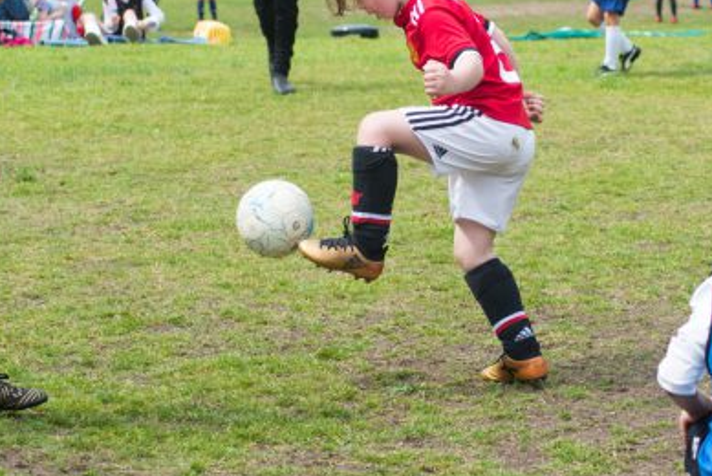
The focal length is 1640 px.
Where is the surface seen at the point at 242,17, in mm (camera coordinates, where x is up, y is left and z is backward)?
(3442, 1772, -25530)

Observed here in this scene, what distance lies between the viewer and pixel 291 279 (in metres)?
7.43

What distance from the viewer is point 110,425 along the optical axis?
546cm

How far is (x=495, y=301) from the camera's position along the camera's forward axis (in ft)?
19.2

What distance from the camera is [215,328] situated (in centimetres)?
664

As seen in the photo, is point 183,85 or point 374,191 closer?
point 374,191

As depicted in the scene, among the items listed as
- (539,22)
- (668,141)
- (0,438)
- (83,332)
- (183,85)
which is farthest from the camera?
(539,22)

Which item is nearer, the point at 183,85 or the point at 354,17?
the point at 183,85

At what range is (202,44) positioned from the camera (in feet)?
56.7

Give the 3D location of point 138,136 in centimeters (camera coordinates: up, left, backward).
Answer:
(68, 147, -1106)

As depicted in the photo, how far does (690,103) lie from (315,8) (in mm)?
14528

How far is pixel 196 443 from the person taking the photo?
5274mm

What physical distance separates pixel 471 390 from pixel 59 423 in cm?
145

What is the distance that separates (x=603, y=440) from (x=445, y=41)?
4.82 ft

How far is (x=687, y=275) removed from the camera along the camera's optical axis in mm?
7352

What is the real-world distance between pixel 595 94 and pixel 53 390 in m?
7.75

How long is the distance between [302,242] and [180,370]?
0.65m

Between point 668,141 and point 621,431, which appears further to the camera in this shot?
point 668,141

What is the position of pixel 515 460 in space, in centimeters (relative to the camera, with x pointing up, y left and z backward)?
(-69, -50, -515)

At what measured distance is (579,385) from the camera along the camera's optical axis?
5.88 m

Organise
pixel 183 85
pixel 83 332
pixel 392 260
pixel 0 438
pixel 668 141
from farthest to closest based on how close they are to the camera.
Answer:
pixel 183 85, pixel 668 141, pixel 392 260, pixel 83 332, pixel 0 438

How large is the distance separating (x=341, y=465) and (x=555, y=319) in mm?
1875

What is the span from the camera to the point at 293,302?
7.04 meters
